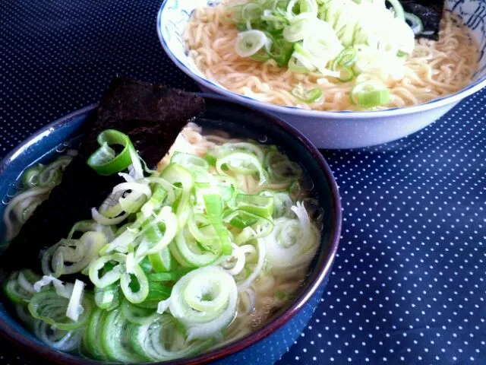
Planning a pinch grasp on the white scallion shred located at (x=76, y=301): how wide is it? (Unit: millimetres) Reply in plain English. Measured across, the white scallion shred located at (x=76, y=301) comes to 5 millimetres.
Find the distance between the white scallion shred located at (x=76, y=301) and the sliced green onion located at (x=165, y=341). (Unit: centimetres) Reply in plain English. The 3D distance between the white scallion shred located at (x=76, y=301) and the sliced green onion located at (x=165, y=341) comes to 3.8 centimetres.
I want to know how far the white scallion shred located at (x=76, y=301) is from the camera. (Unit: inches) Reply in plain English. In camera coordinates, the white scallion shred located at (x=76, y=301) has a depth of 11.8 inches.
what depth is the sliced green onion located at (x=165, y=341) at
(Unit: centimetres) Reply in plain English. The z-distance from the camera to the sliced green onion located at (x=165, y=341) is 30.2 centimetres.
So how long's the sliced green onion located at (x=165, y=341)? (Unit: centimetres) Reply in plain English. In real life, the sliced green onion located at (x=165, y=341) is about 3.3 centimetres long.
